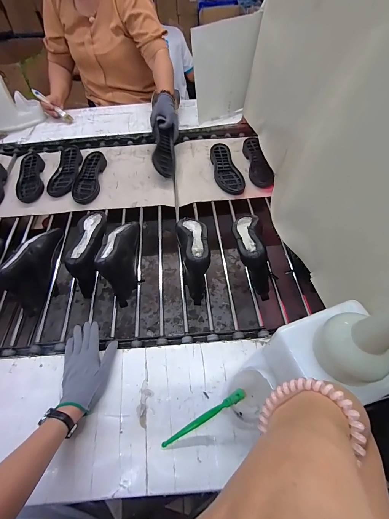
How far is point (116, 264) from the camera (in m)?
0.599
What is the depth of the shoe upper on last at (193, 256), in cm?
65.2
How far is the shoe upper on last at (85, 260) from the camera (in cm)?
68.0
